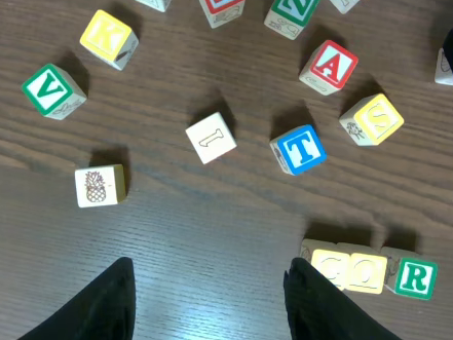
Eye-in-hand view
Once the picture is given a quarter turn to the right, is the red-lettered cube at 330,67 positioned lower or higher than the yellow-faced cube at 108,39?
lower

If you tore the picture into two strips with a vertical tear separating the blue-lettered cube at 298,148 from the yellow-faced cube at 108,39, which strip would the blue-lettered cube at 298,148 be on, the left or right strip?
right

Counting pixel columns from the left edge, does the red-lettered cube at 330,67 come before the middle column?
no

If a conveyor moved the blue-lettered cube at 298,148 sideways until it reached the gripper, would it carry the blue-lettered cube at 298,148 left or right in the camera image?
left

